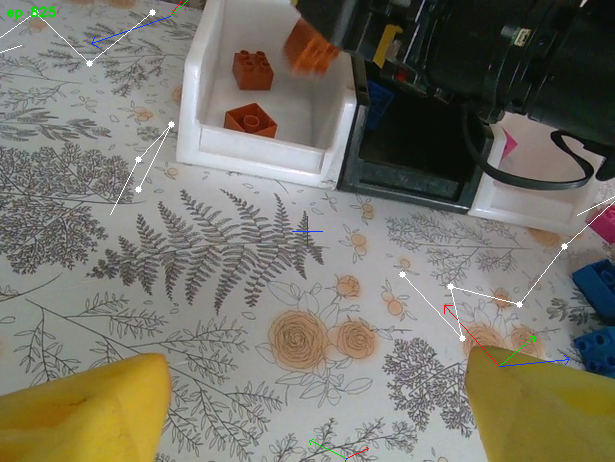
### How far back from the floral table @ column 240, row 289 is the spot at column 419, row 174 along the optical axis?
51 millimeters.

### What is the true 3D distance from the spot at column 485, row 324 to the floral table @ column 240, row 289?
194 millimeters.

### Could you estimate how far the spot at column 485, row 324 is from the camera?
297 millimeters.

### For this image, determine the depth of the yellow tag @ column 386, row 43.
199 millimeters.

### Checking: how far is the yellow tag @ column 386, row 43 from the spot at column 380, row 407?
216 millimeters.

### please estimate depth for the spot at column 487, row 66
179 millimeters.

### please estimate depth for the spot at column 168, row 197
277 millimeters.

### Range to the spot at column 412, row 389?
250 millimeters.

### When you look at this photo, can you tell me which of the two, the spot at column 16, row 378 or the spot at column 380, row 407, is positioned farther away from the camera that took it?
The spot at column 380, row 407.

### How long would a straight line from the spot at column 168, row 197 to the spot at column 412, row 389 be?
219 millimeters.

